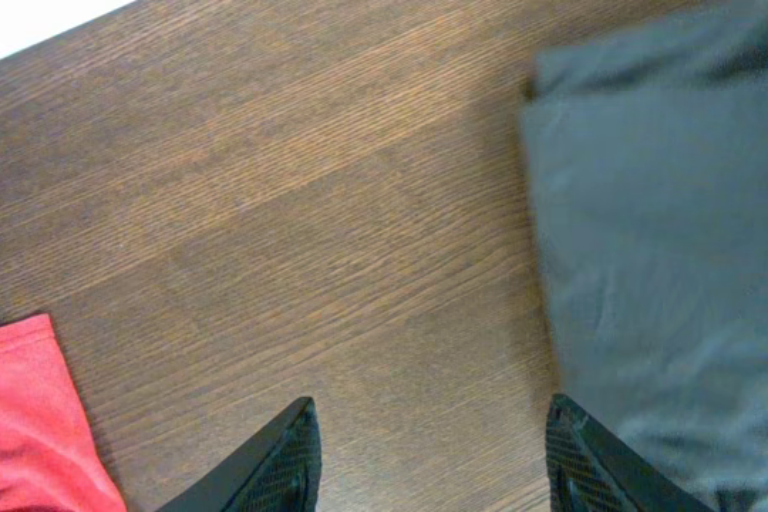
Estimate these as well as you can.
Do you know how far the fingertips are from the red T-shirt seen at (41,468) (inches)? 11.9
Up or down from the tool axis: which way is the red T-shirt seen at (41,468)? down
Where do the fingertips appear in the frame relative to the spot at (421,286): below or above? below
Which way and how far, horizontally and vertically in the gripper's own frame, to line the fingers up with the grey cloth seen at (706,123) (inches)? 6.7 to the right, 0.8 up
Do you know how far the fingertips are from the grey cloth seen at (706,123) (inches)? 11.2
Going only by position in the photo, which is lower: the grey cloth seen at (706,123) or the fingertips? the fingertips
